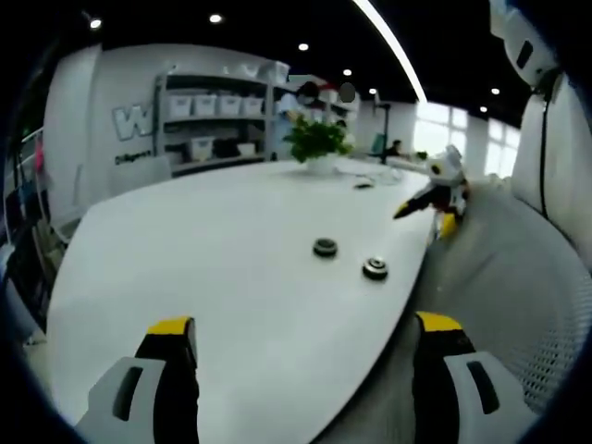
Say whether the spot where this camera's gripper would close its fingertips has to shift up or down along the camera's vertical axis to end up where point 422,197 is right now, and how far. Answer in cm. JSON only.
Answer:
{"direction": "up", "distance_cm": 12.5}

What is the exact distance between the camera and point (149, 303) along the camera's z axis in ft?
0.638

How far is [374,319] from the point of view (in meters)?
0.211

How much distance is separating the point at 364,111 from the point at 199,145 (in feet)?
14.679

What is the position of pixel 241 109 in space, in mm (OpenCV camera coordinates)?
(-740, -1480, 2072)

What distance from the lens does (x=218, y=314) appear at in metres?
0.206

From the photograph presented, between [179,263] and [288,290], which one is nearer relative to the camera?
[288,290]

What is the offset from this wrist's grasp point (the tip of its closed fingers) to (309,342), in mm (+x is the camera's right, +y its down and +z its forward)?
(6, 64, 67)

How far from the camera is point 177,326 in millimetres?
79

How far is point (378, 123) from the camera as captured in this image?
4372 mm

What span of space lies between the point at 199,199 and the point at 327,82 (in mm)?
4491

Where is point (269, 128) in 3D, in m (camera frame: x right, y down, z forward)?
(-0.414, -1.319, 2.354)

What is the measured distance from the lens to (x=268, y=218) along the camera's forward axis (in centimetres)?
47.2

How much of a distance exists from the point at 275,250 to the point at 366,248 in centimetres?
17.4

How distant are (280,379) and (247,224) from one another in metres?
0.346

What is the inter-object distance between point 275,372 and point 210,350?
71 mm

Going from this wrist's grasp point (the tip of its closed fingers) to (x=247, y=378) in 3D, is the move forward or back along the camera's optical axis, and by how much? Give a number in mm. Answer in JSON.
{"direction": "forward", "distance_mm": 22}

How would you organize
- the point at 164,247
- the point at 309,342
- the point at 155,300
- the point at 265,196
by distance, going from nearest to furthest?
the point at 309,342 → the point at 155,300 → the point at 164,247 → the point at 265,196

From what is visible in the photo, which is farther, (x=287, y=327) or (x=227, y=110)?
(x=227, y=110)

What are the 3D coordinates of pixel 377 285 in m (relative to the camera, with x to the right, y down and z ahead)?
(0.115, 0.087, 0.269)

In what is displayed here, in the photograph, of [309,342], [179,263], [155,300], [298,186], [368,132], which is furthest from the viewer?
[368,132]

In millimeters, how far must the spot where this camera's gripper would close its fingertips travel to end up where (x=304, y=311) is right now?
117

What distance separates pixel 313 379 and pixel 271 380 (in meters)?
0.039

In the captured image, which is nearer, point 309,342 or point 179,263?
point 309,342

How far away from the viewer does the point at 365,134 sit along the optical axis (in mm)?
4692

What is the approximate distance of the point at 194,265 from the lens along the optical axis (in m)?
0.285

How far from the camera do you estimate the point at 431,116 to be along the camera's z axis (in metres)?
3.604
